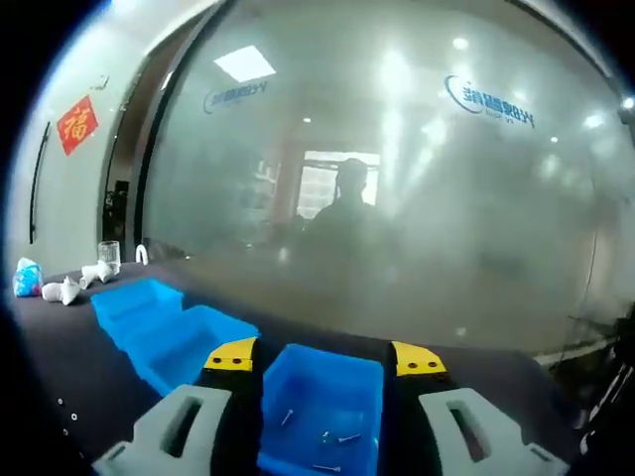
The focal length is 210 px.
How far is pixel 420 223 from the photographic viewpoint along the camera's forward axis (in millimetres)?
351

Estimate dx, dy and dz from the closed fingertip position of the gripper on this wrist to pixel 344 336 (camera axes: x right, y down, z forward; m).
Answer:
(0.018, 0.120, 0.245)

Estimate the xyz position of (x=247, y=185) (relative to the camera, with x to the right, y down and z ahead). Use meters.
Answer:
(-0.181, -0.130, 0.429)

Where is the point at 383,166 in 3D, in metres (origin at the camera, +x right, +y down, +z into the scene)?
(0.099, -0.143, 0.357)

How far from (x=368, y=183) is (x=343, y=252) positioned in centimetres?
13.5

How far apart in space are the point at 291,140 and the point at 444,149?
30.5 cm

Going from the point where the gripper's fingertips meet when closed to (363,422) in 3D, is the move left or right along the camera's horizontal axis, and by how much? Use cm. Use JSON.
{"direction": "right", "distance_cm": 2.2}

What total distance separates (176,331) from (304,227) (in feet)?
0.970

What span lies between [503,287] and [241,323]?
482 mm

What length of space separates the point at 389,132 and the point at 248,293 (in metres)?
0.459

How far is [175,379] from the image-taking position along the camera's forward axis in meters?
0.164

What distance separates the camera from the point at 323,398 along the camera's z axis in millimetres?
202

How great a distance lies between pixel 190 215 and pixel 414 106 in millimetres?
604

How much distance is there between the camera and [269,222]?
0.424 metres

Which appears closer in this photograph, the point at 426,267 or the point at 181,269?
the point at 426,267

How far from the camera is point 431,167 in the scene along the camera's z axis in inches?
13.18

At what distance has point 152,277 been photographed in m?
0.432

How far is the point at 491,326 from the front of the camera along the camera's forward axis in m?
0.324

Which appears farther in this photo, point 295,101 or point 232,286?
point 232,286

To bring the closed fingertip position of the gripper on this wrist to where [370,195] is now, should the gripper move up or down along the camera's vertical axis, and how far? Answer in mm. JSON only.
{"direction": "up", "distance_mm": 143}

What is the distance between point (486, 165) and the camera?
30.3 centimetres

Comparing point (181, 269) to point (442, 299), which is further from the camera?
point (181, 269)

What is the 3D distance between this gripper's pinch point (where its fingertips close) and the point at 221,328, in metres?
0.236

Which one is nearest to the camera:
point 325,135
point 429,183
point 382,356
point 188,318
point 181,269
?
point 188,318

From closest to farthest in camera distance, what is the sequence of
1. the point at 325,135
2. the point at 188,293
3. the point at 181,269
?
the point at 325,135 < the point at 188,293 < the point at 181,269

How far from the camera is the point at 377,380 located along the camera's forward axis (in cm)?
19.3

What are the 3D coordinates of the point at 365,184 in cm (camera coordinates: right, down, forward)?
(6.6, -10.8, 36.8)
